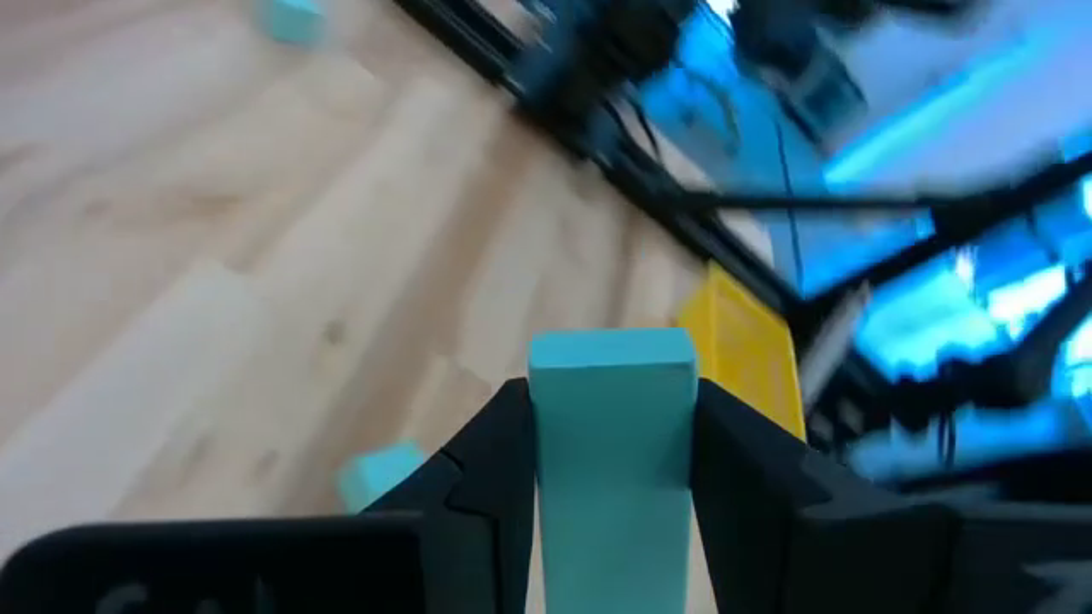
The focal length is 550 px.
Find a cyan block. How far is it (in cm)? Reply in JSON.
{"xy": [609, 447], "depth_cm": 9.4}
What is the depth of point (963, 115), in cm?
350.9
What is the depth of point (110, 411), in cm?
22.1
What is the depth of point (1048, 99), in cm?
324.2
